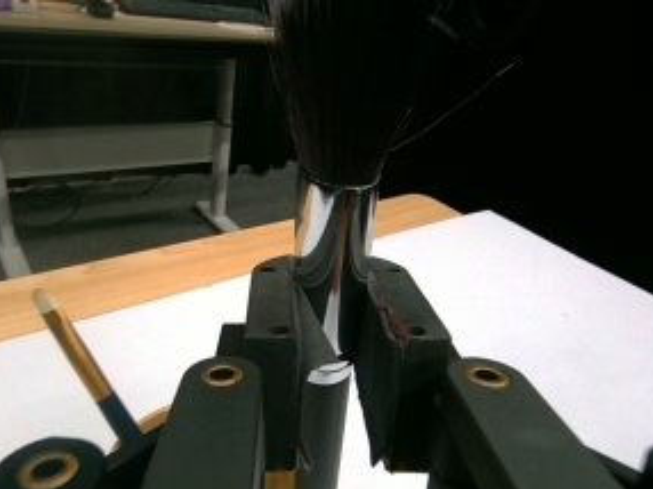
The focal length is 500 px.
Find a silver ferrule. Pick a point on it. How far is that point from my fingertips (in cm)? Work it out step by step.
Where the fingertips would meet: at (319, 307), depth ≈ 11.4 cm
Silver ferrule: at (334, 209), depth ≈ 8.3 cm
Forward = object depth - fingertip depth = 8.3 - 11.4 = -3.1 cm
Right of the fingertips ≈ 0.0 cm
Down from the fingertips ≈ -1.8 cm
Distance = √(forward² + right² + down²) = √((-3.1)² + 0.0² + (-1.8)²) = 3.6 cm
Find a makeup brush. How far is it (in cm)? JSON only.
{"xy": [348, 42], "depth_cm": 6.5}
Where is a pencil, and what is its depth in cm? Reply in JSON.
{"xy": [83, 362], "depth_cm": 17.0}
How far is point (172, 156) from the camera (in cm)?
175.9
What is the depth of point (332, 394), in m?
0.09
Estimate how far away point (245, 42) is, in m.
1.12
